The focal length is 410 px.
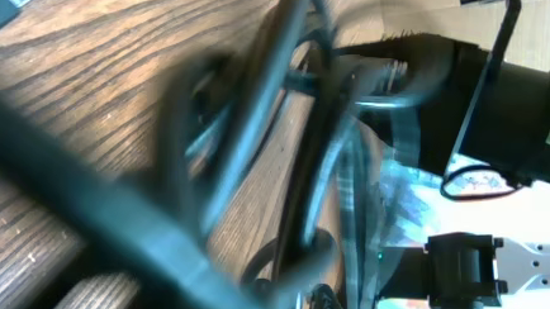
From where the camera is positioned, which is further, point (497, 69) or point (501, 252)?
point (501, 252)

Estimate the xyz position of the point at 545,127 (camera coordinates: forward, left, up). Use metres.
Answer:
(0.192, -0.132, 0.013)

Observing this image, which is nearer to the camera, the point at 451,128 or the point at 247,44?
the point at 451,128

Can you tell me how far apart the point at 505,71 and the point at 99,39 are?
0.622 feet

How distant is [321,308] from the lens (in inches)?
3.03

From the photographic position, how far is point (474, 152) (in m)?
0.211

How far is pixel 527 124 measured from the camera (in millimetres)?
195

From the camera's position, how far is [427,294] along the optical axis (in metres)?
0.440

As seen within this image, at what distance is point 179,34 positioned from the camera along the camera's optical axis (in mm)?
212

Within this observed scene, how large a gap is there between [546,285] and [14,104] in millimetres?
456

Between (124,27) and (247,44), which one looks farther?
(247,44)

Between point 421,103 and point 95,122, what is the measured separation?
0.484 feet

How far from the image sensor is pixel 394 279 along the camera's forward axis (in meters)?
0.460

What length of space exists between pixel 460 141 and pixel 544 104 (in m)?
0.044

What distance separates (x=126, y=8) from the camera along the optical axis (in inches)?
7.03

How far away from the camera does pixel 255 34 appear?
0.294 metres

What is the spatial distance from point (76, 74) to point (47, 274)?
0.232 ft

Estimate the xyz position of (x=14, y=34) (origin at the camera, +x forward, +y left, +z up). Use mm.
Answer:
(134, 81, 38)

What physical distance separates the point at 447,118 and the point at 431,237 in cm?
29.9

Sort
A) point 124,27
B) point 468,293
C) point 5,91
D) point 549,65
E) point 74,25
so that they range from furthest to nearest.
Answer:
point 549,65
point 468,293
point 124,27
point 74,25
point 5,91

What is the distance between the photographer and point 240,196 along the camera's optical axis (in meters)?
0.263

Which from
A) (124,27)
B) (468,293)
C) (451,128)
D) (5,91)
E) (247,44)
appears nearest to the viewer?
(5,91)

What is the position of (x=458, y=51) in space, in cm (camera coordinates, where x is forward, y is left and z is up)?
(20.1, -9.2, 5.2)
